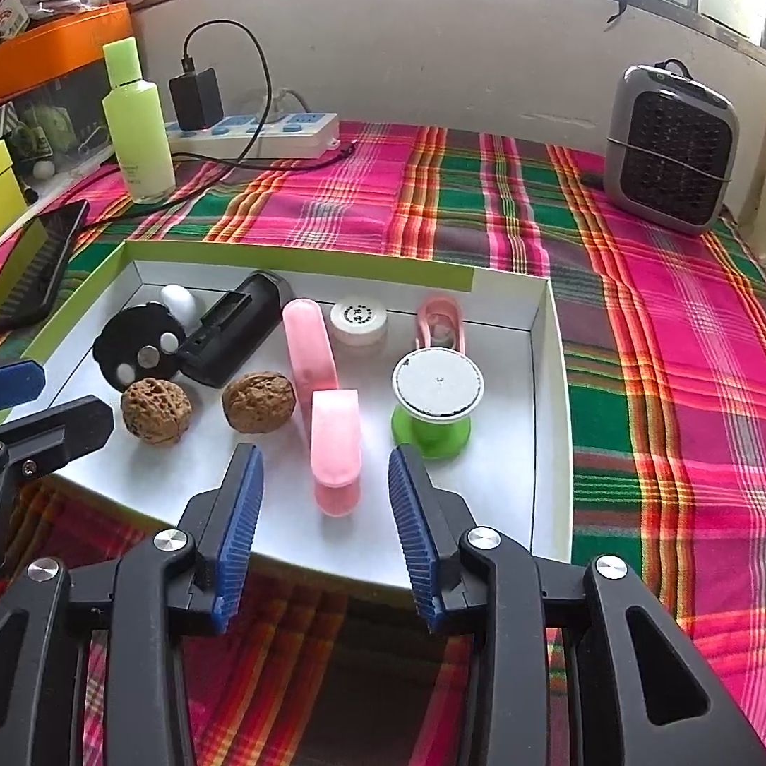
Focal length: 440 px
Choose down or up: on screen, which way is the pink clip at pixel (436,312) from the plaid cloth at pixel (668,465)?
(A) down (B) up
B
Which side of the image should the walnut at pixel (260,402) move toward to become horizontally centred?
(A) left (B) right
B
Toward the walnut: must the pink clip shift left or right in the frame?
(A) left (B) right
A
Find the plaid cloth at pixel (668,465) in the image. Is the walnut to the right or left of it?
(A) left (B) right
A
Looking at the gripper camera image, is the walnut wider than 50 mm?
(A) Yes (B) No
B
